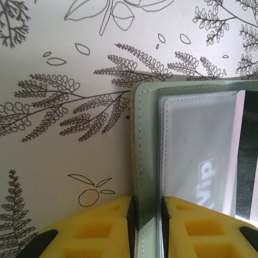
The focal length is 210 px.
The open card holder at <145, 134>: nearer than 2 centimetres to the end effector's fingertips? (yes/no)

no

